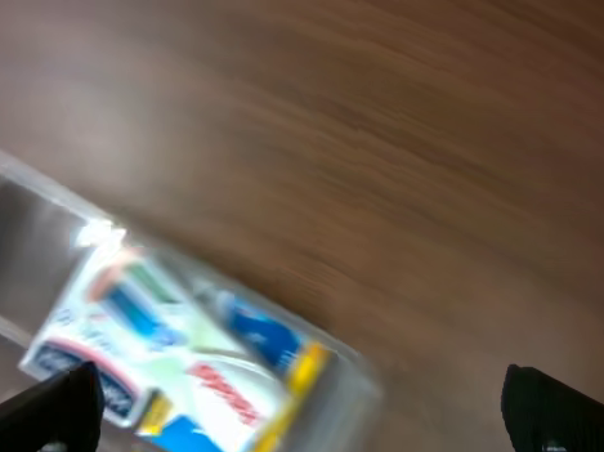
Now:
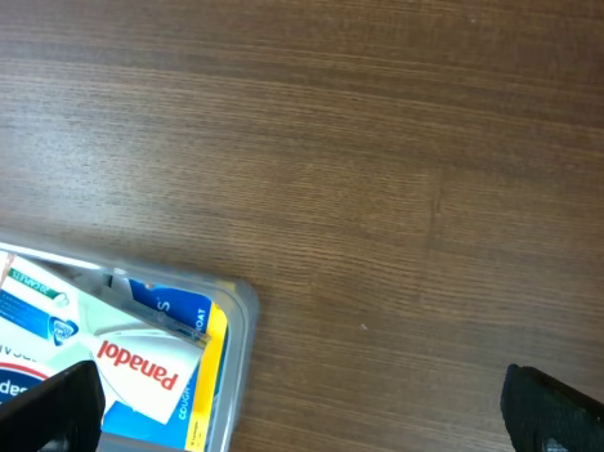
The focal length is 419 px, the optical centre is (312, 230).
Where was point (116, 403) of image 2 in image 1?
[181, 421]
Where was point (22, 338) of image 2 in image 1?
[117, 332]
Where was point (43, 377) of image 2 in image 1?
[116, 373]
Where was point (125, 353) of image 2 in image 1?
[216, 378]
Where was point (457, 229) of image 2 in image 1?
[542, 344]
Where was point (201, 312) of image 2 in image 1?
[287, 352]
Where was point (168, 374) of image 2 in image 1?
[248, 409]
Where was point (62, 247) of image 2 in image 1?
[158, 245]
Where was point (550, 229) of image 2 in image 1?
out of view
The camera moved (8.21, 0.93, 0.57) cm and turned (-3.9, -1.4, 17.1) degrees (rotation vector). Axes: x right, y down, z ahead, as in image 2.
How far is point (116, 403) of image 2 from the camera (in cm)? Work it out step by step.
In image 1: (181, 421)
Lens distortion: small
Corrected for the turn = (181, 421) rotated by (3.9, 1.4, -17.1) degrees = (251, 414)
Disparity in x = 251 - 116 = 135 px
Pixels from centre = 251 - 312 = -61 px
Depth = (focal length · move right - pixels from centre · move ahead) / disparity = (419 · 8.21 - (-61) · 0.57) / 135 = (3439.99 - (-34.77)) / 135 = 3474.76 / 135 = 25.7 cm
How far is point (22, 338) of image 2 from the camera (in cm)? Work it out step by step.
In image 1: (117, 332)
Lens distortion: small
Corrected for the turn = (117, 332) rotated by (3.9, 1.4, -17.1) degrees = (166, 351)
Disparity in x = 166 - 22 = 144 px
Pixels from centre = 166 - 312 = -146 px
Depth = (focal length · move right - pixels from centre · move ahead) / disparity = (419 · 8.21 - (-146) · 0.57) / 144 = (3439.99 - (-83.22)) / 144 = 3523.21 / 144 = 24.5 cm
